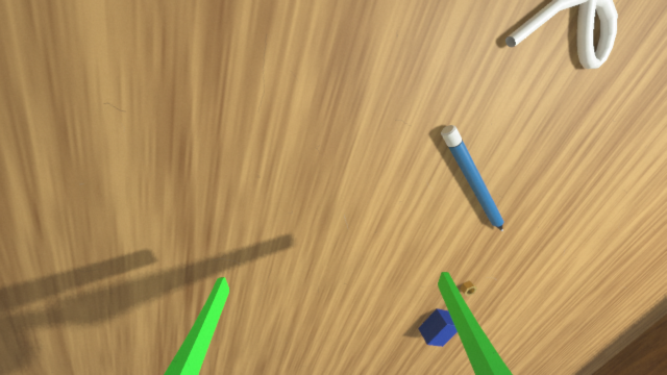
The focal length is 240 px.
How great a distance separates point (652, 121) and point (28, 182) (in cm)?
41.7

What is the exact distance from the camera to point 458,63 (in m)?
0.139

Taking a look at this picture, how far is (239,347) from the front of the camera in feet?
0.694

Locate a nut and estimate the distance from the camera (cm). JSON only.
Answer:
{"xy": [468, 289], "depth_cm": 23.7}

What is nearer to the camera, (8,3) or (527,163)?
(8,3)

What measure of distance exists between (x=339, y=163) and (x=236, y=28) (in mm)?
85

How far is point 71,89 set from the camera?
0.349ft

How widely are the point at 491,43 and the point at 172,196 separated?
20.0 cm

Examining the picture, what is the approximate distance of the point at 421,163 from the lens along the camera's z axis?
165mm

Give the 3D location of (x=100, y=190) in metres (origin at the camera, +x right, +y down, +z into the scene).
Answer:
(-0.122, 0.001, 0.128)

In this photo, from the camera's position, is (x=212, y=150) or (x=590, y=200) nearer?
(x=212, y=150)

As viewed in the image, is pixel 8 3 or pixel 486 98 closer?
pixel 8 3

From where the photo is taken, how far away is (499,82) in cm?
15.1

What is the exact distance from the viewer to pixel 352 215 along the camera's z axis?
17.2cm

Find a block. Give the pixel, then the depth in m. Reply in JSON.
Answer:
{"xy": [438, 328], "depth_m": 0.243}

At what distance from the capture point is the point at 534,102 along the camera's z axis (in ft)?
0.534

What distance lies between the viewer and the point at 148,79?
0.363 ft

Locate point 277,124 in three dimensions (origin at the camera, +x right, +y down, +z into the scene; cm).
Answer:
(-3.0, -3.4, 13.2)

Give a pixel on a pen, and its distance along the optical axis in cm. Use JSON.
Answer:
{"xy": [471, 174], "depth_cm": 16.8}

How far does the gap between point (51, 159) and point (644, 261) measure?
1.898 feet
